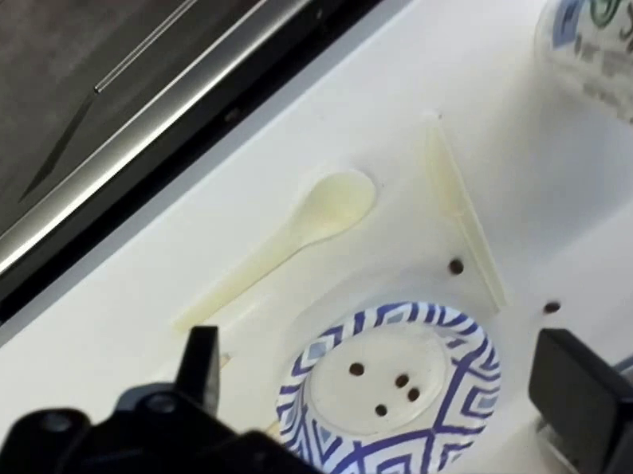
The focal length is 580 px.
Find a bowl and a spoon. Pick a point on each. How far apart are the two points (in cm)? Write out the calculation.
Bowl: at (389, 393), depth ≈ 41.4 cm
Spoon: at (336, 205), depth ≈ 34.5 cm
Difference in the image plane ≈ 13.1 cm
Depth difference = 41.4 − 34.5 = 6.9 cm
Straight-line distance = √(difference in the image plane² + depth difference²) = √(13.1² + 6.9²) = 14.8 cm
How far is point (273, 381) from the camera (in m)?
0.396
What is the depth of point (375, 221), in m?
0.353
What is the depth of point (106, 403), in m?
0.386
